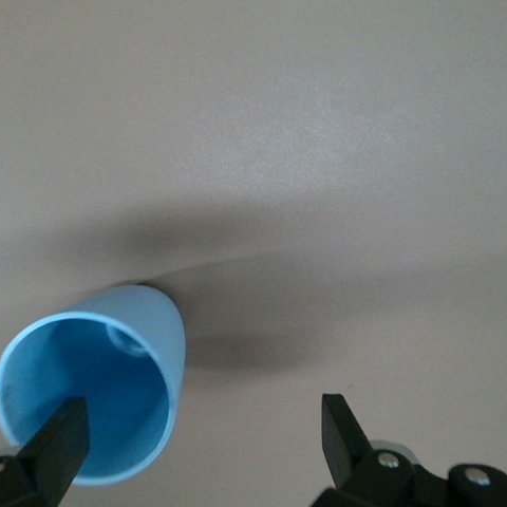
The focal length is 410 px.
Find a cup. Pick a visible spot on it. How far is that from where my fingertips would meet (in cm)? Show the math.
Where the fingertips would meet: at (204, 403), depth ≈ 16.4 cm
Cup: at (110, 351), depth ≈ 26.5 cm
Forward = object depth − fingertip depth = 26.5 − 16.4 = 10.1 cm
Right of the fingertips ≈ -6.8 cm
Down from the fingertips ≈ 0.3 cm
Distance = √(forward² + right² + down²) = √(10.1² + (-6.8)² + 0.3²) = 12.2 cm
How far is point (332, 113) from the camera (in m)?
0.252
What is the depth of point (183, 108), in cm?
25.4
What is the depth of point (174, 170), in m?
0.260
